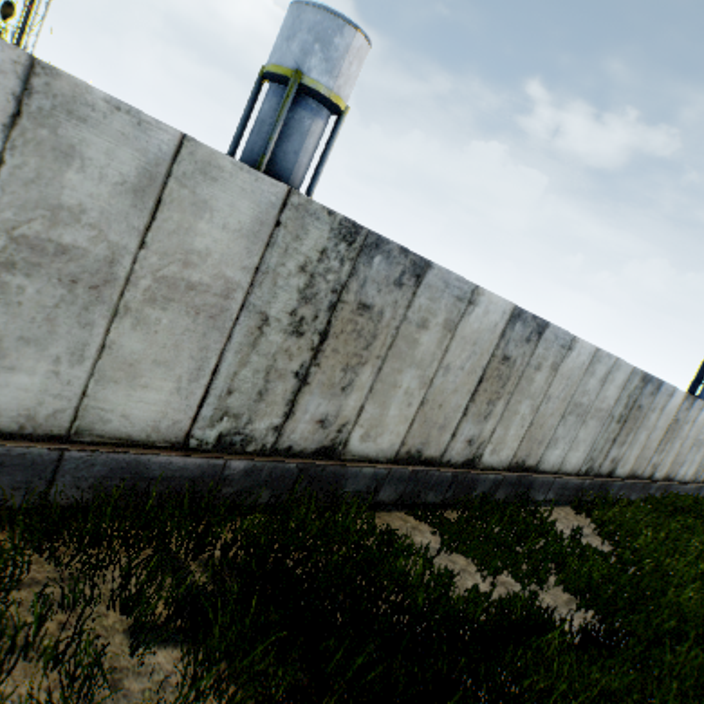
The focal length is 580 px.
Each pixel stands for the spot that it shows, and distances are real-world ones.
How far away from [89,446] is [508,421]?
24.8 feet

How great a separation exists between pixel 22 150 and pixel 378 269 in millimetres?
3954

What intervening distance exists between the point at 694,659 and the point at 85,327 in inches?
336

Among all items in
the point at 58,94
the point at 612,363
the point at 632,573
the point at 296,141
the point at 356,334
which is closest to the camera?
the point at 58,94

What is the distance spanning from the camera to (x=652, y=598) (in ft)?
33.1

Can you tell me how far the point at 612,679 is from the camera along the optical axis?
22.3 feet

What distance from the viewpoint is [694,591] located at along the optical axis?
37.7ft

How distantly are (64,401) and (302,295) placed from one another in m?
2.60

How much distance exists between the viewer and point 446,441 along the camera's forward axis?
9.59 m

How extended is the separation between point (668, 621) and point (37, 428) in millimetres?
9643

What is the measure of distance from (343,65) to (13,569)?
1008 inches

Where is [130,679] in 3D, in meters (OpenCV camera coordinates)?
(-1.62, 2.38, 4.22)

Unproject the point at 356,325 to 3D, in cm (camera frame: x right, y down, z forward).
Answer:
(5, -33, 708)

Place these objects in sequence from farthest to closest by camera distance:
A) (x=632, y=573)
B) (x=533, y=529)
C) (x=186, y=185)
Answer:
(x=632, y=573)
(x=533, y=529)
(x=186, y=185)

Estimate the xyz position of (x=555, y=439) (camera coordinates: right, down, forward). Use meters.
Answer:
(4.30, 1.83, 12.46)

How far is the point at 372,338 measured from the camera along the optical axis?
7.37 m

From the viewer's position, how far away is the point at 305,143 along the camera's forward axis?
26.3 metres

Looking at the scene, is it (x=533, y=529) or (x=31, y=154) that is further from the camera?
(x=533, y=529)

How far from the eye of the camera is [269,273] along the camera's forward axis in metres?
5.92

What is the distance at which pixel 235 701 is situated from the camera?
4.17m

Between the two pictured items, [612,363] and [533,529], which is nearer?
[533,529]

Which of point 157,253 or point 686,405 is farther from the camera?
point 686,405

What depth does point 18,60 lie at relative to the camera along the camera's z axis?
3837 mm
